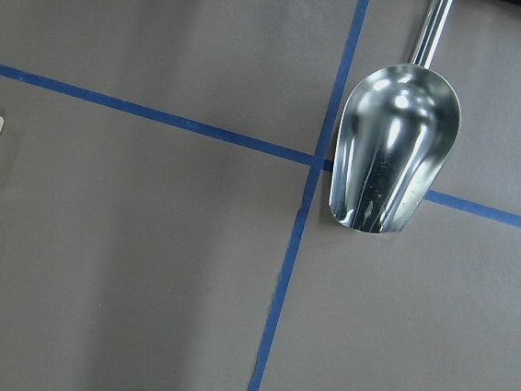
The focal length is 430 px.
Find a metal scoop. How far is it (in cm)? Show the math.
Location: (399, 125)
Edges: (369, 76), (459, 121)
Size in the image = √((459 - 369)² + (121 - 76)²) = 101 px
Actual size ≈ 8.3 cm
Distance = focal length · actual size / size in the image = 430 · 8.3 / 101 = 35.3 cm
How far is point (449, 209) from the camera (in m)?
0.390
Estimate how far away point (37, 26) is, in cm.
40.3
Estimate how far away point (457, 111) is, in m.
0.352
